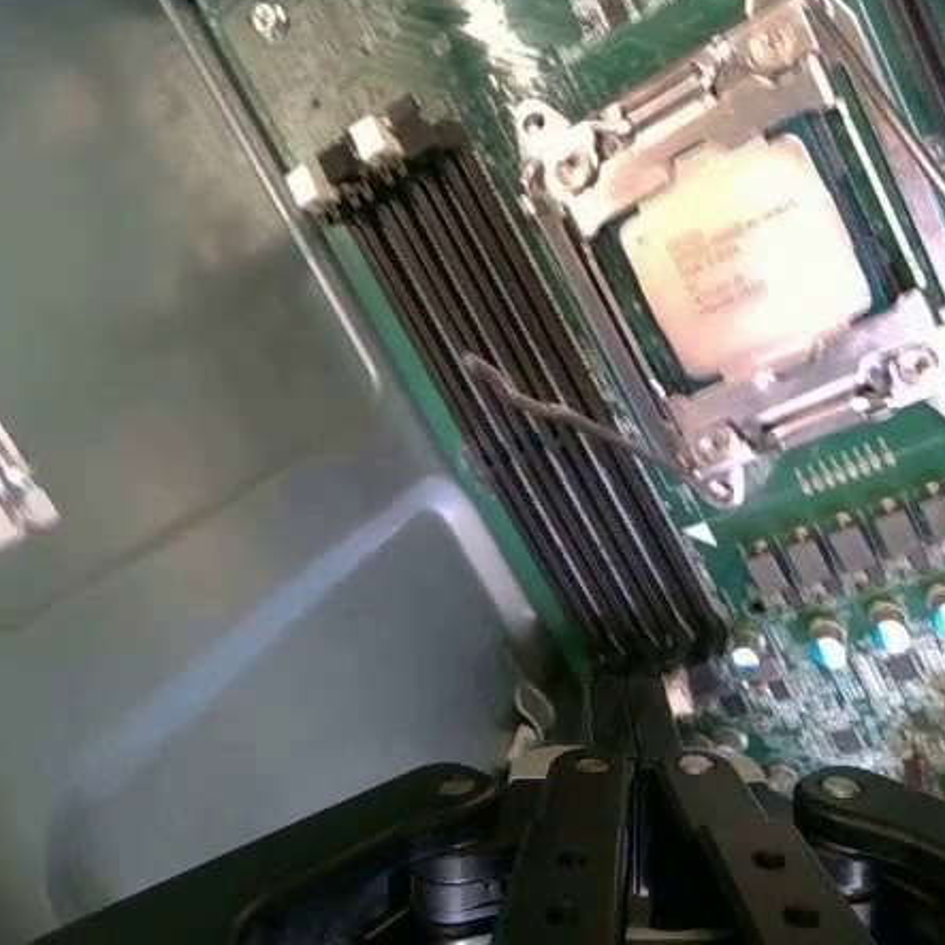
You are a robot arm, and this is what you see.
The depth of the cpu near (743,263) is 17.4 cm.
Measured across, the cpu near (743,263) comes to 4.3 cm.
